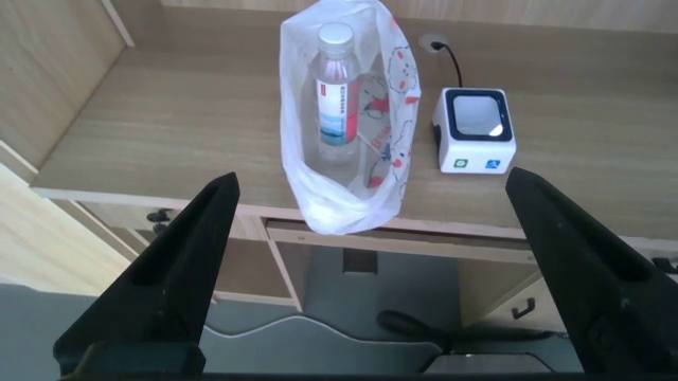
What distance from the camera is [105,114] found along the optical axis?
1.858 ft

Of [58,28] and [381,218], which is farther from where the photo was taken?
[58,28]

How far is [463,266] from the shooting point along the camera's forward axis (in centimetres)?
109.1

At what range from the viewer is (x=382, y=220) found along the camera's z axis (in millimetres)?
441

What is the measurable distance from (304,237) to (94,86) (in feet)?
1.44

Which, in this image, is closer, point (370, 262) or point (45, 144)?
point (45, 144)

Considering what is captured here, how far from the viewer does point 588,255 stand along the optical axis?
3.35 inches

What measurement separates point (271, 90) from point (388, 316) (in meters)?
0.76

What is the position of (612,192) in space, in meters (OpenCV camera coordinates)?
(0.386, -0.011, 0.485)

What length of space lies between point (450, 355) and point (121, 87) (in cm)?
102.2

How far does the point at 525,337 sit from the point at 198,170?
3.249 feet

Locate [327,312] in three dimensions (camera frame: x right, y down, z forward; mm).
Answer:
(-19, 343, 1077)

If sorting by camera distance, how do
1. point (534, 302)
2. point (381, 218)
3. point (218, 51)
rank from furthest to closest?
point (534, 302)
point (218, 51)
point (381, 218)

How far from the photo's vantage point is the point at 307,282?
1.13m

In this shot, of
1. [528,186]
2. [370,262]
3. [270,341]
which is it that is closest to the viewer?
[528,186]

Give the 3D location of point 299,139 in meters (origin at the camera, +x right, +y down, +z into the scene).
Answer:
(-0.041, -0.070, 0.413)

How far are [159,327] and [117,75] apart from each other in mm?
686

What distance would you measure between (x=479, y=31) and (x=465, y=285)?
695mm

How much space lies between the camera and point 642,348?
6.9 cm

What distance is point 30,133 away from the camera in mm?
499

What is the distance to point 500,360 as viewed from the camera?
99.2 cm

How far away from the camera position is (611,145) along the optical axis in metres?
0.53

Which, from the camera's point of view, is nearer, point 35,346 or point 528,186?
point 528,186
